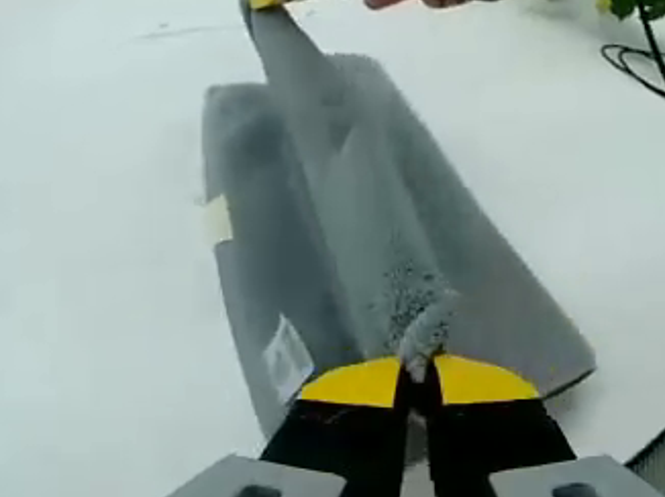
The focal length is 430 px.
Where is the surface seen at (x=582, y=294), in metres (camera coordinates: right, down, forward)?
(0.170, 0.038, 0.265)

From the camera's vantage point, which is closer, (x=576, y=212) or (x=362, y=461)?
(x=362, y=461)

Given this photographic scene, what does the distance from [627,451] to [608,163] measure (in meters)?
0.290

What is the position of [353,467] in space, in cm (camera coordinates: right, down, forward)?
(0.2, 4.0, 7.1)

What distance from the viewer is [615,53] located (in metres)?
0.555

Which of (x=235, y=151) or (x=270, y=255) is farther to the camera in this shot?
(x=235, y=151)

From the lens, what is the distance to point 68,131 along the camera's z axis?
0.343m

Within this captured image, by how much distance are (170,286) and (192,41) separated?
0.337m

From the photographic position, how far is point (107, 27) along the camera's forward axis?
481 millimetres

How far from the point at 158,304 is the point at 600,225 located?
33.5 centimetres

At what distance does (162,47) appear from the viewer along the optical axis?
447mm

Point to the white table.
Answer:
[21, 216]

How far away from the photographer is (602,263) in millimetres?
282

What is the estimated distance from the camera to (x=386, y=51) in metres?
0.471

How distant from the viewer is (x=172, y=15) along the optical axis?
50.8cm

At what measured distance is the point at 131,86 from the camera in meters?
0.392

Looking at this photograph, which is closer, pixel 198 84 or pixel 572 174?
pixel 572 174

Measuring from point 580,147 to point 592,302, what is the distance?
0.196 m

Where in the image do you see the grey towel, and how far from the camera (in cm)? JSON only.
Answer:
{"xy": [378, 227], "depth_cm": 15.1}

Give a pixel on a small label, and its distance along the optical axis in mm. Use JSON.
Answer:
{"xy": [284, 355], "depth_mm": 220}
